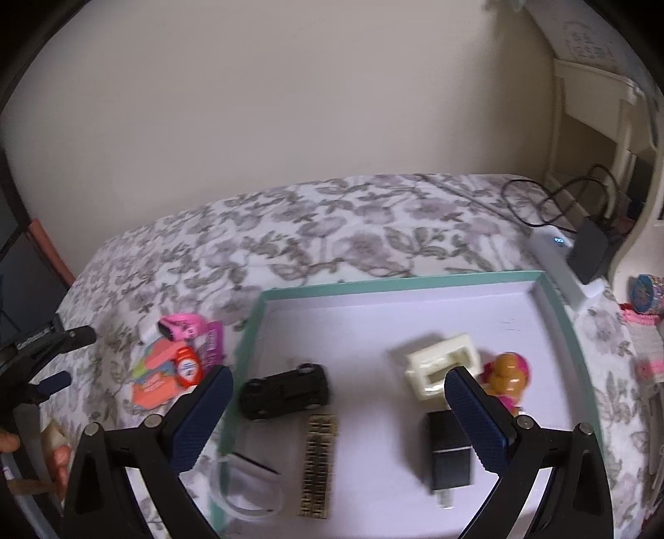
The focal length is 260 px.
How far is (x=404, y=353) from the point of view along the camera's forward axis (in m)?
0.21

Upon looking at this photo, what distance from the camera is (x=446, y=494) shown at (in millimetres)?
125

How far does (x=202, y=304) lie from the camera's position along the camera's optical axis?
0.981 ft

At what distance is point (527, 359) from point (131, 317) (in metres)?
0.52

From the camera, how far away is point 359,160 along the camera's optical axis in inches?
17.74

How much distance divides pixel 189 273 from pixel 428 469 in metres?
0.39

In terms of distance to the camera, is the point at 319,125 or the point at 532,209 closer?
the point at 532,209

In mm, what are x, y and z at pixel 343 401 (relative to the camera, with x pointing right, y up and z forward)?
(5, -87, 190)

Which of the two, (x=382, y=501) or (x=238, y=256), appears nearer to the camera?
(x=382, y=501)

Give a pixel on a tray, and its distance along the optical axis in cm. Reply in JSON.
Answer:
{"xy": [415, 286], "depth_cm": 22.8}

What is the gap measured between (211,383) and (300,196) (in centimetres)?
39.9

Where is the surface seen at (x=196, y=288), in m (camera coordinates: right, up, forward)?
(-0.197, 0.005, 0.322)

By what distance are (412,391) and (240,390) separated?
138 mm

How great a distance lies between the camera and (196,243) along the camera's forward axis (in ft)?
1.34

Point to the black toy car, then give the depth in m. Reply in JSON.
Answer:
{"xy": [286, 389], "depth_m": 0.177}

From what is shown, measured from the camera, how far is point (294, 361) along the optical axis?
0.731 feet

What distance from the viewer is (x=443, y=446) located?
0.393ft

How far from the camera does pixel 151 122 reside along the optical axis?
389mm

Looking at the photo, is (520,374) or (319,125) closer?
(520,374)
